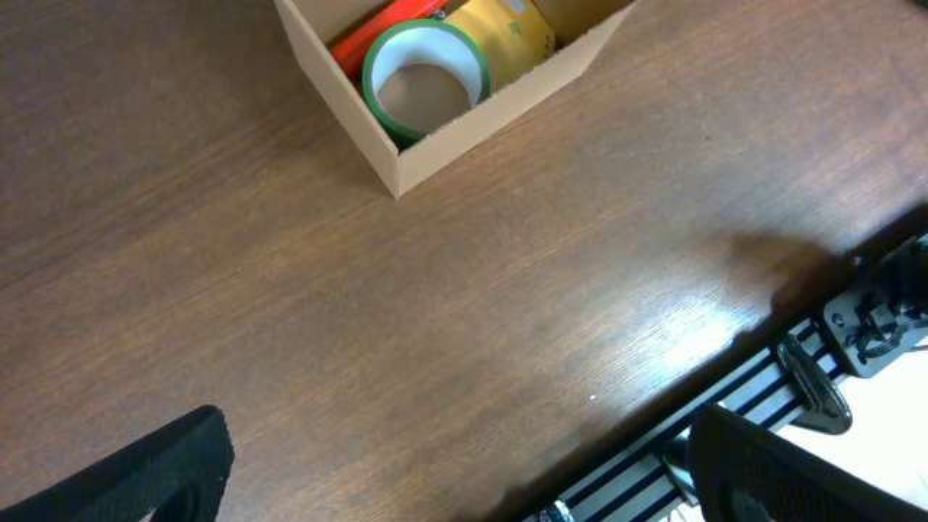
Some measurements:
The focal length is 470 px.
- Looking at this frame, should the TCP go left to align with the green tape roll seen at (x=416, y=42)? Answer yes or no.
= yes
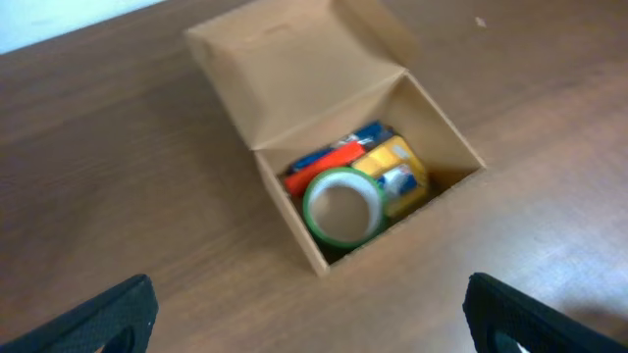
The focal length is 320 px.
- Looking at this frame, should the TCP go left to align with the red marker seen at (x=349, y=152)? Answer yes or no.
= no
